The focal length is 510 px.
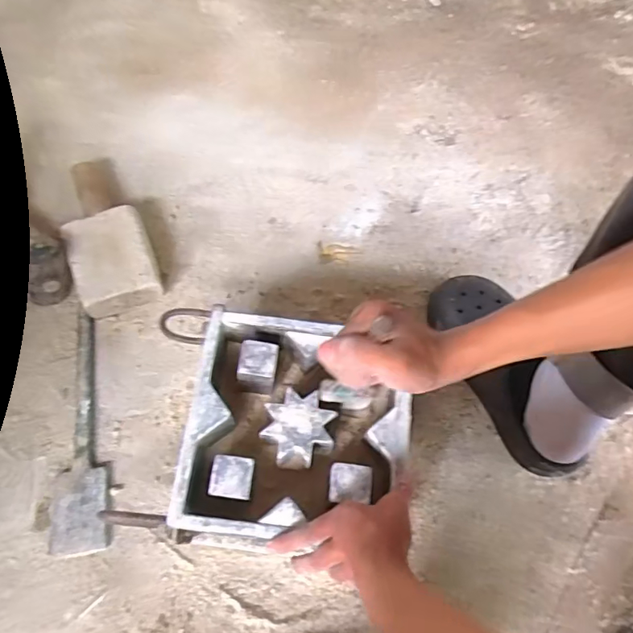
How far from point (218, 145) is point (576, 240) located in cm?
57.0

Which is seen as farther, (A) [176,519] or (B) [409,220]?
(B) [409,220]

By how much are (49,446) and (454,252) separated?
609 millimetres

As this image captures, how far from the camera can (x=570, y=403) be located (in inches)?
21.28

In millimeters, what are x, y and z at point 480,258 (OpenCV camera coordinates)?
(241, -86, 748)

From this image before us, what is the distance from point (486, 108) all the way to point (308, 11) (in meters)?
0.384

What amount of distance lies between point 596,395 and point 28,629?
0.659 meters

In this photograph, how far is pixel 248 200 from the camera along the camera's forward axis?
775mm

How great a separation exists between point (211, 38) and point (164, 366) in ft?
1.993

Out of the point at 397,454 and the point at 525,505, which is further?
the point at 525,505

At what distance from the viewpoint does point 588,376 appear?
51.2 cm

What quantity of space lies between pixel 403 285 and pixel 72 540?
1.726ft

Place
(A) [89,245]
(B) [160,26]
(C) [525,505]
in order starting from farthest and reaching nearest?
(B) [160,26] > (A) [89,245] > (C) [525,505]

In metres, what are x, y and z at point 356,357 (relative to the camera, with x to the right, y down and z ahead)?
(0.029, 0.030, 0.368)

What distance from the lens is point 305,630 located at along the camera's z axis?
56.7 centimetres

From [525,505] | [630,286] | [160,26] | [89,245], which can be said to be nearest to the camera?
[630,286]

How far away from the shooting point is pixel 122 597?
0.573 metres

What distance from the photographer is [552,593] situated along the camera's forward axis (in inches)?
22.40

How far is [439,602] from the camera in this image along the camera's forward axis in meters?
0.320

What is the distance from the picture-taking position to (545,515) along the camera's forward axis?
0.610m

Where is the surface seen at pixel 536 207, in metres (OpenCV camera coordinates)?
(0.342, -0.169, 0.789)

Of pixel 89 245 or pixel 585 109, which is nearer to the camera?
pixel 89 245

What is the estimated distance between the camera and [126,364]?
681 millimetres
